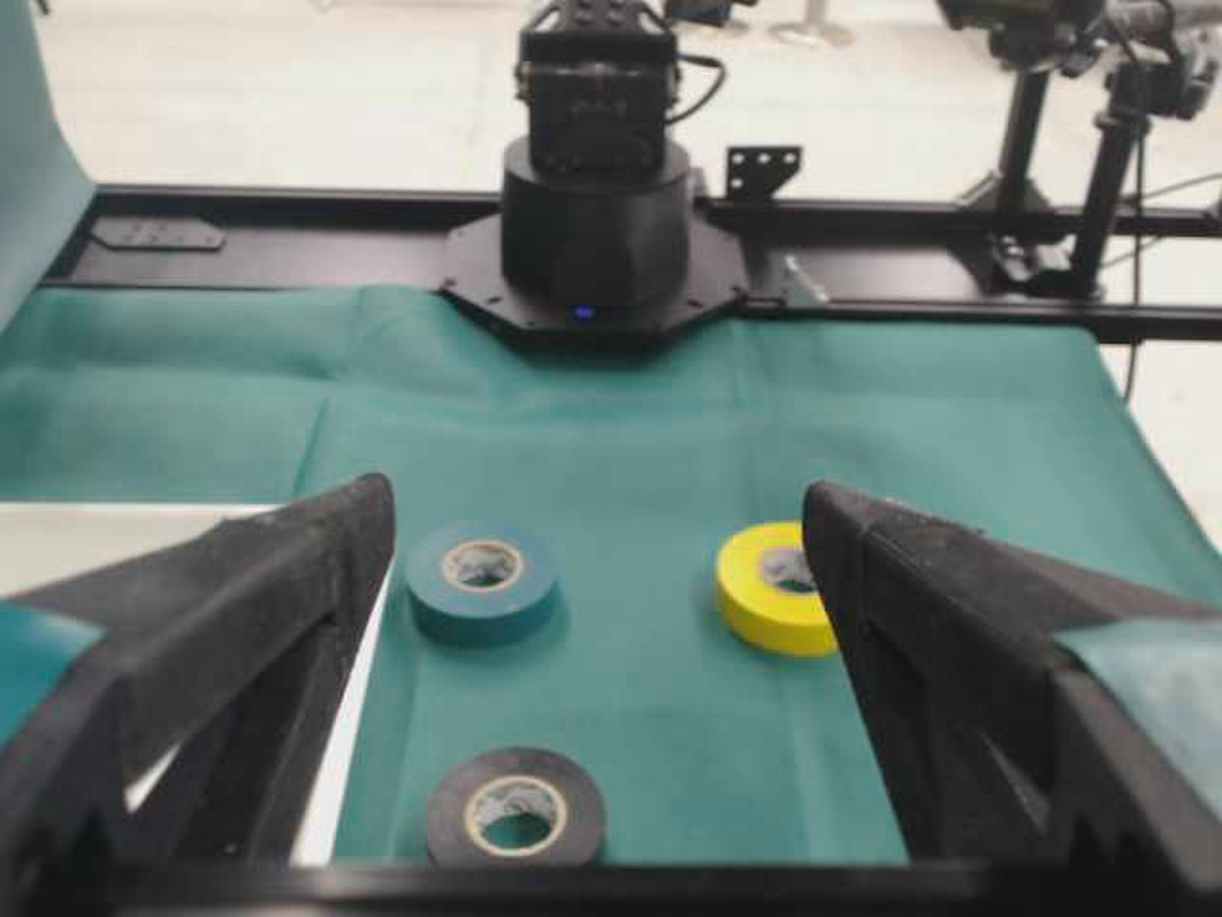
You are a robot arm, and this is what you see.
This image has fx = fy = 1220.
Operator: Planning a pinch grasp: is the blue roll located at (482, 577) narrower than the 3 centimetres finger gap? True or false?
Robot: False.
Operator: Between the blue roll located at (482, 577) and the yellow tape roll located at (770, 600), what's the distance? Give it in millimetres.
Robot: Approx. 137 millimetres.
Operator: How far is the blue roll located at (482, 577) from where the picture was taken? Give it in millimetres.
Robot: Approx. 584 millimetres.
